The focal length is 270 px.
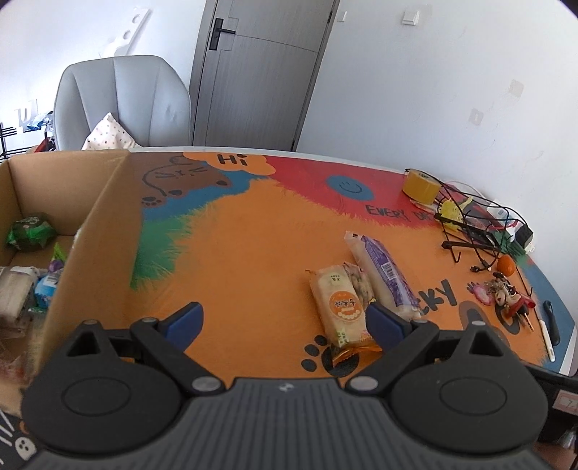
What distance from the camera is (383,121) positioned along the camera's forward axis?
114.4cm

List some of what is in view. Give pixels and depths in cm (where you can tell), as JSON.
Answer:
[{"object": "orange-labelled pack", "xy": [340, 307], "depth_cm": 22.4}, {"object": "grey chair", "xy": [123, 101], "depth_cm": 65.6}, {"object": "long purple pack", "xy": [386, 274], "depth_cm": 26.7}, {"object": "small clear packet", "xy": [359, 285]}, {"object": "yellow tape roll", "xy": [421, 186], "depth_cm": 51.3}, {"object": "cardboard box", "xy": [90, 231], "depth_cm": 12.1}]

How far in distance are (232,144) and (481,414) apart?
206.4 centimetres

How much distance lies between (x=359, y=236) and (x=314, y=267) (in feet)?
0.23

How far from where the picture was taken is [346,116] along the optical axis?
4.635ft

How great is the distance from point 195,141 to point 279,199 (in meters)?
1.68

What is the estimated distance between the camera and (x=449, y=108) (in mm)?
787

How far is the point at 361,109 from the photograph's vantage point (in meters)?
1.29

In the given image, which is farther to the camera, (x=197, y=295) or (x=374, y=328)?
(x=197, y=295)

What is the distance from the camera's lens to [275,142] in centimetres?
200.7

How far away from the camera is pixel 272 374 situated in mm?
191

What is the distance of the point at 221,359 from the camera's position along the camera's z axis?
0.622 feet

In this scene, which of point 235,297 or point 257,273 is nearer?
point 235,297

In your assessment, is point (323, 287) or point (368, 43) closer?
point (323, 287)

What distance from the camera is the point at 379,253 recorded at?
0.956ft

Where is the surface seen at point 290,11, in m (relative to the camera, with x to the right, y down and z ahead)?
(0.035, -1.554, 1.321)

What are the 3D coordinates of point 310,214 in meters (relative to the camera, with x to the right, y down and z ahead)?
(0.035, -0.038, 0.378)
